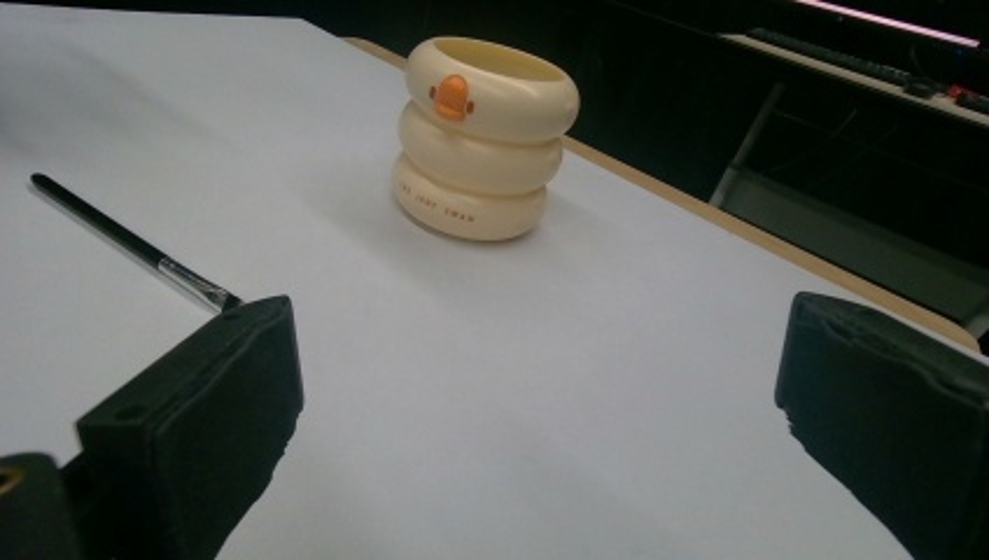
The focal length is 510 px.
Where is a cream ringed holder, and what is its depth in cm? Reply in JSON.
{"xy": [500, 94], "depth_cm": 25.9}
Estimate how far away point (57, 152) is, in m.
0.286
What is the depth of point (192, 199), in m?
0.283
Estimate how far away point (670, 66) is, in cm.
170.8
